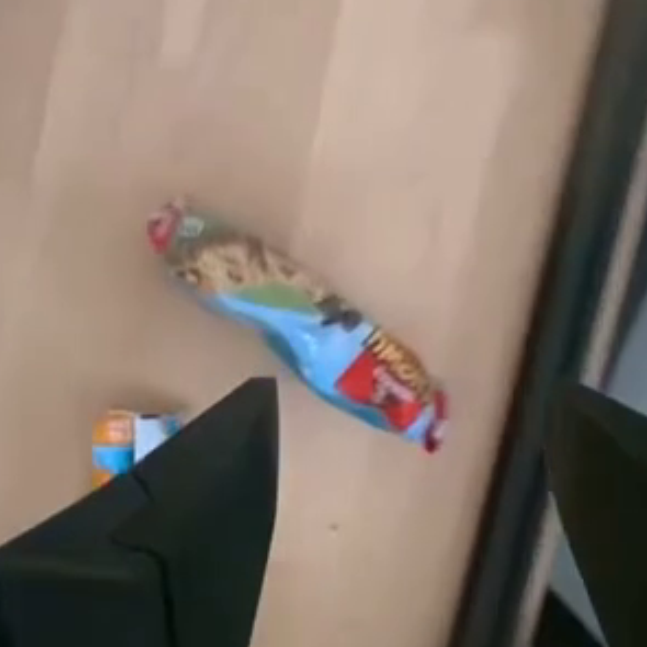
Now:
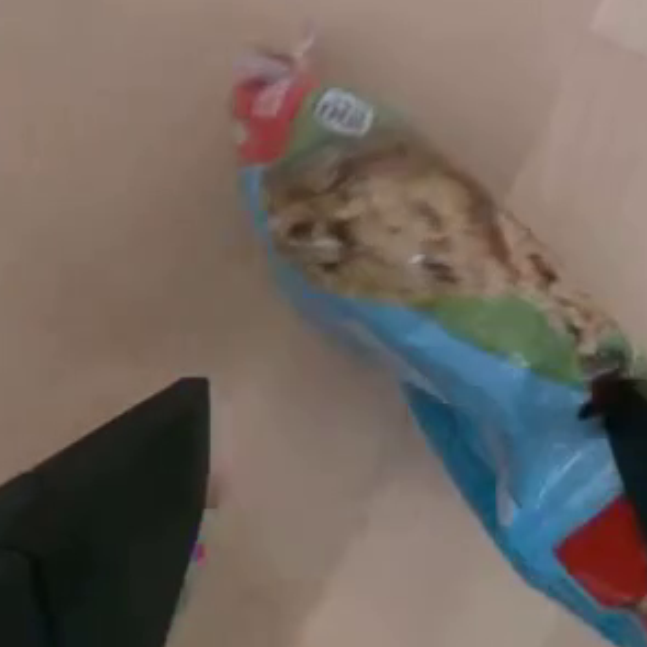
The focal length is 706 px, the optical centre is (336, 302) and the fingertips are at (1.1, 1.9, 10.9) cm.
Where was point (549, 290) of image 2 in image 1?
[291, 278]
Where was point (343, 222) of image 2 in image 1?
[197, 269]
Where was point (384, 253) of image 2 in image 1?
[215, 277]
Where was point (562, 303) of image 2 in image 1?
[300, 282]
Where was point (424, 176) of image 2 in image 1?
[226, 245]
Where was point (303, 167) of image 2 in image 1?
[179, 252]
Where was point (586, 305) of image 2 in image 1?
[310, 282]
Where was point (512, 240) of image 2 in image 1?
[271, 261]
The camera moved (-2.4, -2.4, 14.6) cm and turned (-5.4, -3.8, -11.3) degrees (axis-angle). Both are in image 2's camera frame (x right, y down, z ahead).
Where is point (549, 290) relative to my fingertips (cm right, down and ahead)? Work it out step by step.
In image 1: (291, 278)
Lens distortion: small
Corrected for the turn = (291, 278) rotated by (5.4, 3.8, 11.3) degrees = (350, 208)
Shift in x = 350 - 549 = -199 px
Pixels from centre = 350 - 336 = 14 px
Depth = (focal length * move right - pixels from centre * move ahead) / shift = (706 * (-2.4) - 14 * 14.6) / (-199) = (-1694.4 - 204.4) / (-199) = -1898.8 / (-199) = 9.5 cm
Right of the camera = (x - centre x) * depth / focal length = (549 - 336) * 9.5 / 706 = 2.9 cm
Down from the camera = (y - centre y) * depth / focal length = (290 - 302) * 9.5 / 706 = -0.2 cm
From the fingertips = (right, down, depth) - fingertips = (2.9, -0.2, 9.5) - (1.1, 1.9, 10.9) = (1.8, -2.1, -1.4) cm
Between the fingers? no
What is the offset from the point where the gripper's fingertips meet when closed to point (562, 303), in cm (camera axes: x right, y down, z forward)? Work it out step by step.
In image 1: (300, 282)
Lens distortion: small
Corrected for the turn = (300, 282) rotated by (5.4, 3.8, 11.3) degrees = (358, 213)
Shift in x = 358 - 562 = -204 px
Pixels from centre = 358 - 336 = 22 px
Depth = (focal length * move right - pixels from centre * move ahead) / shift = (706 * (-2.4) - 22 * 14.6) / (-204) = (-1694.4 - 321.2) / (-204) = -2015.6 / (-204) = 9.9 cm
Right of the camera = (x - centre x) * depth / focal length = (562 - 336) * 9.9 / 706 = 3.2 cm
Down from the camera = (y - centre y) * depth / focal length = (303 - 302) * 9.9 / 706 = 0.0 cm
From the fingertips = (right, down, depth) - fingertips = (3.2, 0.0, 9.9) - (1.1, 1.9, 10.9) = (2.1, -1.9, -1.0) cm
Between the fingers? no
